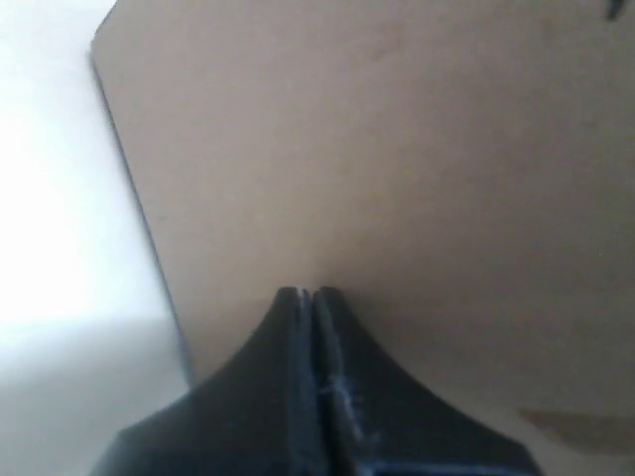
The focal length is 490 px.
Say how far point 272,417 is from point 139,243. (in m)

About 0.160 metres

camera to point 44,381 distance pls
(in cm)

About 17.0 centimetres

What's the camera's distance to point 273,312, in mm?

About 100 millimetres

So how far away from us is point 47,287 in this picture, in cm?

About 17.9 centimetres

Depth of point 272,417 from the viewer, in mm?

About 62 millimetres

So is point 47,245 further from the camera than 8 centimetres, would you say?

Yes

